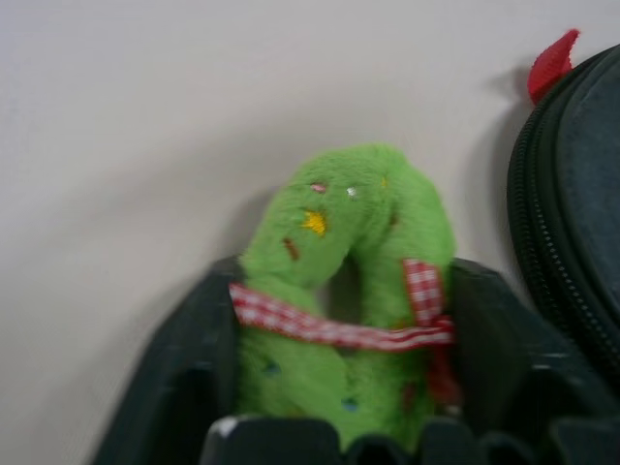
> What's the camera depth reading for point (599, 204) (centimeters)? Just the number.
11
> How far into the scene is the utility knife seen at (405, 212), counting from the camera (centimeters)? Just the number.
No utility knife in this image.
> Please report the distance between the lens and point (407, 186). Use centimeters. Just the number.
10
